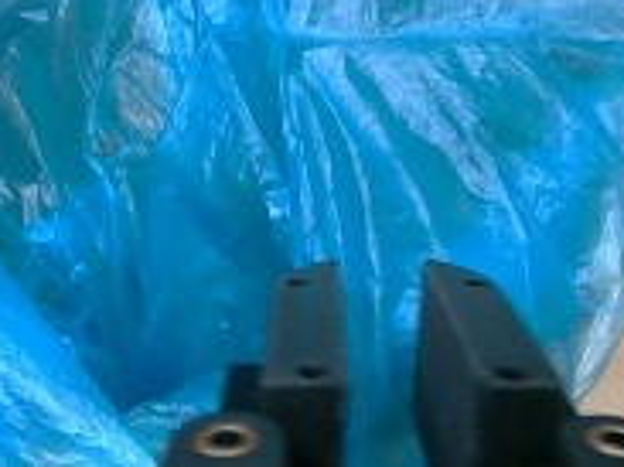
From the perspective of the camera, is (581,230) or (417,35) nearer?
(581,230)

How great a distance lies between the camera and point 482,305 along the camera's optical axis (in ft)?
0.30

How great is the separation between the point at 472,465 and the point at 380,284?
55 mm

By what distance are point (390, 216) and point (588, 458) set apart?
76mm

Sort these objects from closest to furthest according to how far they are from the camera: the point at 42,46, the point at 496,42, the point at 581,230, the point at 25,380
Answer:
the point at 25,380 → the point at 581,230 → the point at 496,42 → the point at 42,46

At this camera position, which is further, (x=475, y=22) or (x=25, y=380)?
(x=475, y=22)

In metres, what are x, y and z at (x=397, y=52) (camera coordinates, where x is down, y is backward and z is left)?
(-0.039, -0.166, -0.019)

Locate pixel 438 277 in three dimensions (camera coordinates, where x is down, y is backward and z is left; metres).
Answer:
(0.006, -0.097, -0.016)

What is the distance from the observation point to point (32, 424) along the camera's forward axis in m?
0.11

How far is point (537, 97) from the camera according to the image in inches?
6.16

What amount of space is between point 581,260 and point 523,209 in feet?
0.05

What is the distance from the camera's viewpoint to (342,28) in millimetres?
174

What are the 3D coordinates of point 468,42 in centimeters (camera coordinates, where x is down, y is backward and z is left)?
(-4.1, -16.6, -3.4)

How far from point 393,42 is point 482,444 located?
11.5 cm

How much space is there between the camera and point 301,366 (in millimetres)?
77

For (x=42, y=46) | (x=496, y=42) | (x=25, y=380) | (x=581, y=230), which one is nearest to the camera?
(x=25, y=380)

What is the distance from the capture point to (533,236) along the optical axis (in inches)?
5.37

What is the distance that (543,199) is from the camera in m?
0.14

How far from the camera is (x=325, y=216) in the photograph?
14.3cm

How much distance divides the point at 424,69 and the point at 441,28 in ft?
0.05

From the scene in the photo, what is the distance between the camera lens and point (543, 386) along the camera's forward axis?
0.07 m
